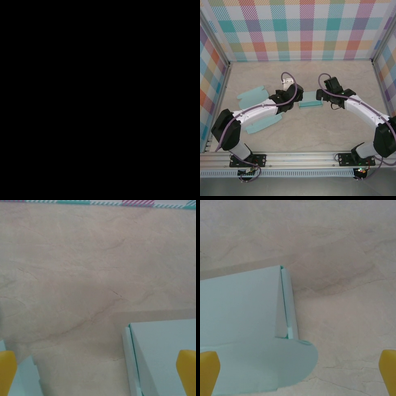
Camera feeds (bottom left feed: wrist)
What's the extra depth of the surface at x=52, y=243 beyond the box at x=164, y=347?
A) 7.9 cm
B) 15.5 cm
B)

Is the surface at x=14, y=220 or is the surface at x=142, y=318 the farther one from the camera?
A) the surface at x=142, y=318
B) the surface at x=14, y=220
B)

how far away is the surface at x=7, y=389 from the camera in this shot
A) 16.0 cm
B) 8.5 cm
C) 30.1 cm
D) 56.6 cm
B)

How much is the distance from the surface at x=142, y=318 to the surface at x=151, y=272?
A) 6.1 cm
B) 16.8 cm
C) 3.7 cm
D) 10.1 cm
D)

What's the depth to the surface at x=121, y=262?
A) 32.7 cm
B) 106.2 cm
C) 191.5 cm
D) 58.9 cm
A)

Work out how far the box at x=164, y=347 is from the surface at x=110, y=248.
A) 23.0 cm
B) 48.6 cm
A)

